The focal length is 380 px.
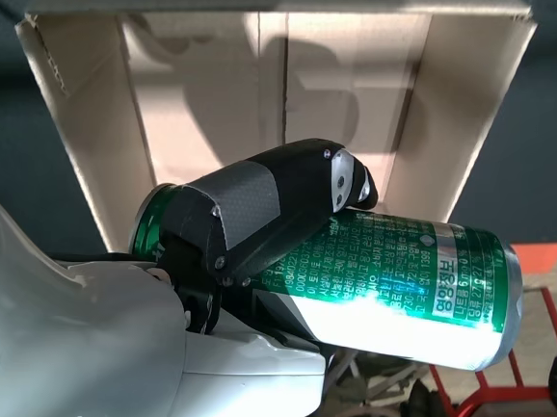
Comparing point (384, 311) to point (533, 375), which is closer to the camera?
point (384, 311)

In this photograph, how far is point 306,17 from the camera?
0.24 metres

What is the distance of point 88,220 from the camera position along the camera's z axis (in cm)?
37.4

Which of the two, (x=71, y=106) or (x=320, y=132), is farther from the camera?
(x=320, y=132)

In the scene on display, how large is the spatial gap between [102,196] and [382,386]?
2208 mm

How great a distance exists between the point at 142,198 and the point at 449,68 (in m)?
0.23

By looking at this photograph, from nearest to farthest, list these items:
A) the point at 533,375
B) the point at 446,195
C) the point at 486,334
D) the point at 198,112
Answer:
the point at 486,334 < the point at 446,195 < the point at 198,112 < the point at 533,375

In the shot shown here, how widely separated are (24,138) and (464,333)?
0.34 meters

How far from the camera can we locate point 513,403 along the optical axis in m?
1.40

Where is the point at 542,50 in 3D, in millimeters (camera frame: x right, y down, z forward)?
(184, -111, 264)

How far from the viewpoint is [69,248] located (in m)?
0.41

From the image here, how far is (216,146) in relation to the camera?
313mm

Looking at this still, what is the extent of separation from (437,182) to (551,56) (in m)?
0.13

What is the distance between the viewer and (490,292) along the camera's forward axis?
118mm

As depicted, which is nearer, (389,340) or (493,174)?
(389,340)

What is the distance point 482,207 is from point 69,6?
36.7cm

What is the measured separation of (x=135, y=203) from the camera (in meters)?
0.28

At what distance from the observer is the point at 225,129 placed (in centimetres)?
30.1

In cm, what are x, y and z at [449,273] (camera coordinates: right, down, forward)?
(5.4, 2.1, 12.0)

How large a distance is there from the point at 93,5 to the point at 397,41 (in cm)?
18.9

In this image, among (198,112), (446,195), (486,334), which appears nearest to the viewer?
(486,334)

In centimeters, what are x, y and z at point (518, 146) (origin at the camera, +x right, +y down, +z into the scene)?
(20.4, -5.2, 32.0)

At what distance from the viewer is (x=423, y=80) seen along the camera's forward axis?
266 mm
